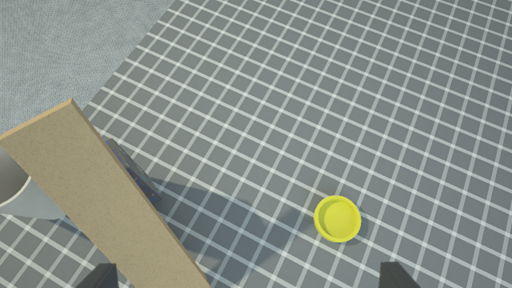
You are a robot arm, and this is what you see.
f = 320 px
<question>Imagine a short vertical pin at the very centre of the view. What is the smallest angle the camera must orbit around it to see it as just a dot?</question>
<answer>24 degrees</answer>
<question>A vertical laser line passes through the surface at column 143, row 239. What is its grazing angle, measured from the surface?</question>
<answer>42 degrees</answer>
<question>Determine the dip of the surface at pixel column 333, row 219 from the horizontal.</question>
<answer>0 degrees</answer>
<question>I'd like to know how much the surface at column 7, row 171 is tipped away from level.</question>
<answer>84 degrees</answer>
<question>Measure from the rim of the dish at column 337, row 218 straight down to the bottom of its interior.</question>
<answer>0.009 m</answer>
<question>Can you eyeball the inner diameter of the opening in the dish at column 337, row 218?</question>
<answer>0.051 m</answer>
